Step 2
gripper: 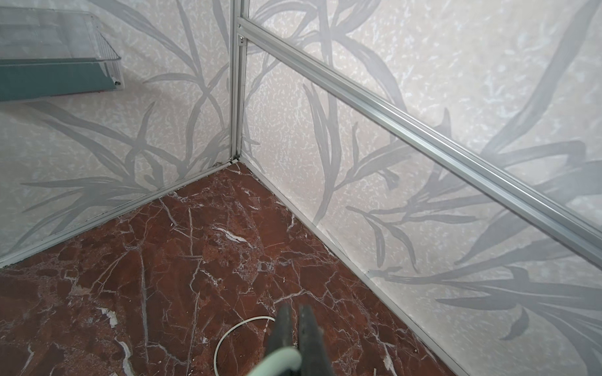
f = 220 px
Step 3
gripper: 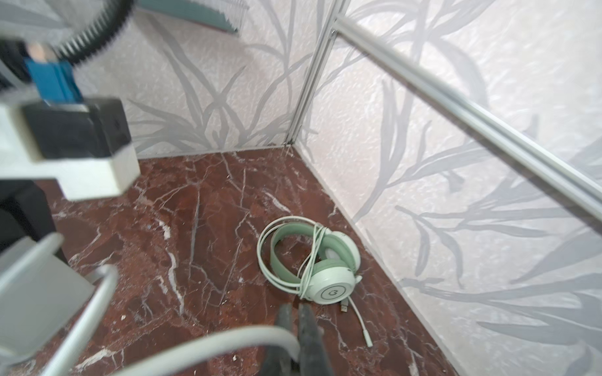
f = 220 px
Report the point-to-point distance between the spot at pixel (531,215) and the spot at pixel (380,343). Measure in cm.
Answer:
36.0
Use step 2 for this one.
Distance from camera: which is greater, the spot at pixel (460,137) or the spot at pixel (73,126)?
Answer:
spot at pixel (73,126)
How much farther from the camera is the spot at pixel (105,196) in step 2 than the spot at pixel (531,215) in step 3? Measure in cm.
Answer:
17.2
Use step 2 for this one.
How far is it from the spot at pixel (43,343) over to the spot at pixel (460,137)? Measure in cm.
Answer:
79.1
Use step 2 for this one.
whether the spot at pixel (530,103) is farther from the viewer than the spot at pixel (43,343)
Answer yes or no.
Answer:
No.
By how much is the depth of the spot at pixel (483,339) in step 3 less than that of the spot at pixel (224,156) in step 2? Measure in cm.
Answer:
33.3
